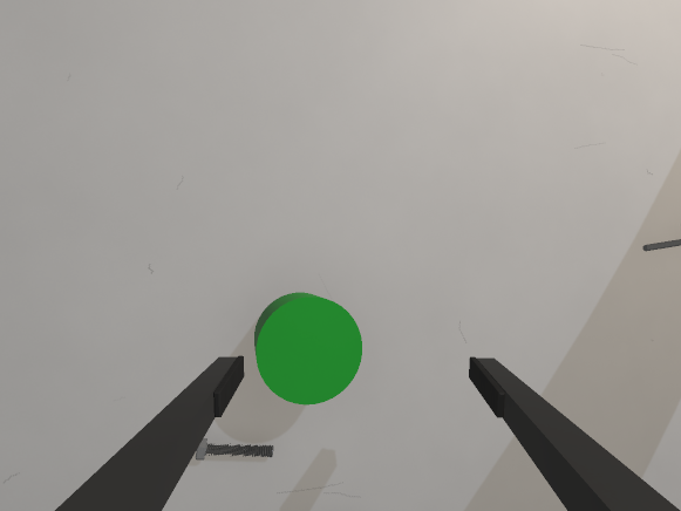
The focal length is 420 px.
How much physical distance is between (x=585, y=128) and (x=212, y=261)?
0.814ft

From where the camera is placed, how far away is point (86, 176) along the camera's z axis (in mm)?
209

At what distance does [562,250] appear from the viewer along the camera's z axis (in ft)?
0.875

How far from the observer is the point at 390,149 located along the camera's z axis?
24.4 centimetres

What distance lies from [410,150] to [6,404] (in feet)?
0.785

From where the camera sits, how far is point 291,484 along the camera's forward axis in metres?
0.224

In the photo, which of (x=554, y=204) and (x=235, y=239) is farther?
(x=554, y=204)

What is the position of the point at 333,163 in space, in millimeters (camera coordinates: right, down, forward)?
(-4, -51, 236)

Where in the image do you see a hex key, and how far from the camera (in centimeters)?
(672, 243), 28.2 centimeters

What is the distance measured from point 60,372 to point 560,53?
0.339m

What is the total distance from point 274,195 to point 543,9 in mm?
212

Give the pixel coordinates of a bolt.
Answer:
(232, 450)

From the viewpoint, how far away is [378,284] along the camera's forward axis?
23.9 cm

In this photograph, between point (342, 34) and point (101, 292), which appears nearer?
point (101, 292)

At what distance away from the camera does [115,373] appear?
20.8cm

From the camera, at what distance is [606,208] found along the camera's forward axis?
275mm

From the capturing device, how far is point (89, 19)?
0.212 meters

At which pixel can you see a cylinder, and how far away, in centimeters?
(307, 348), 18.8 centimeters

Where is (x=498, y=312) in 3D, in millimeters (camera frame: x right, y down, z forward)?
(96, 35, 255)
